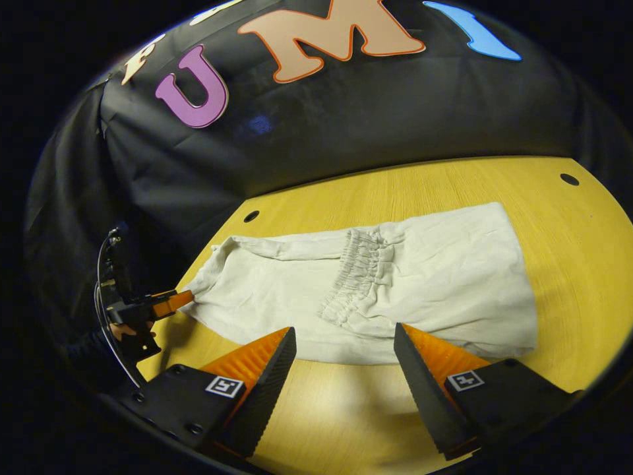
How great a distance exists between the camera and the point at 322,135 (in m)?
0.487

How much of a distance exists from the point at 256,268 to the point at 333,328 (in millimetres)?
223

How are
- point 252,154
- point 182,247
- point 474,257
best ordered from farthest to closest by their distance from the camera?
point 182,247 > point 252,154 > point 474,257

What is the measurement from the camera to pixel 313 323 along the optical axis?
249 millimetres

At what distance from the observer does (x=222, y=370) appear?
0.276 feet

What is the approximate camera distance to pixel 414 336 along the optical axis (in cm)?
11.6

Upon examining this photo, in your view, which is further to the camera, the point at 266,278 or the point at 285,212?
the point at 285,212

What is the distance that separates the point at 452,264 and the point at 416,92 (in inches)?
17.43

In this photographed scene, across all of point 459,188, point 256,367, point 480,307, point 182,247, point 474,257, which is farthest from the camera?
point 182,247

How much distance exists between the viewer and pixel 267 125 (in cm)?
47.1

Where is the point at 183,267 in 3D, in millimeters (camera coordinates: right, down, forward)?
(-688, 166, 926)

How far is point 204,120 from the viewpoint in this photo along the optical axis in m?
0.448

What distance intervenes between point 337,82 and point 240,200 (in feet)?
1.750

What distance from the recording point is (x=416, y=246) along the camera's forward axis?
10.57 inches

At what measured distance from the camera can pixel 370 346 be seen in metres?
0.196

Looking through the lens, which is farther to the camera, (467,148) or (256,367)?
(467,148)

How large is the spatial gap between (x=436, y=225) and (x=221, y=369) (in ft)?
1.013

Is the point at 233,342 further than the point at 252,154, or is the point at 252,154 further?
the point at 252,154

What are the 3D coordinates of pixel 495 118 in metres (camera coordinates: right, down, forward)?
(0.432, -0.351, 0.301)

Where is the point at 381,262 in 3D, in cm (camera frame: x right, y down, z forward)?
(8.2, 3.5, 25.7)

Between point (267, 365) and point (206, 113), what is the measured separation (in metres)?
0.637

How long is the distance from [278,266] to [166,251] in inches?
32.77

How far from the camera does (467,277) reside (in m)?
0.176
